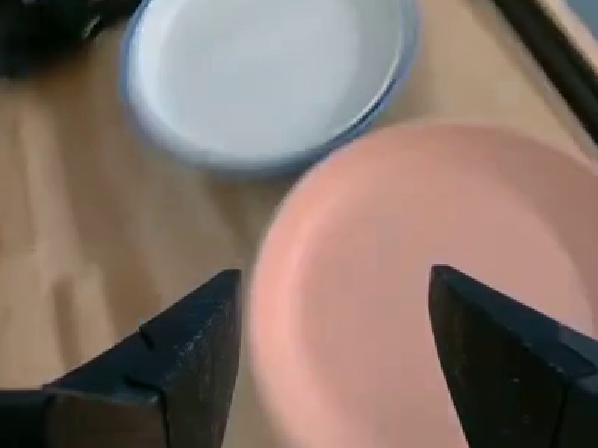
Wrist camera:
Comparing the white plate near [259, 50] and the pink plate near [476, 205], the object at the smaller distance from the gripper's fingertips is the pink plate.
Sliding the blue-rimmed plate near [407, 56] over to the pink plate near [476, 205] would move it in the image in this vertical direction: down.
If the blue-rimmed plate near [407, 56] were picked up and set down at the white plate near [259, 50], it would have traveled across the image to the left.
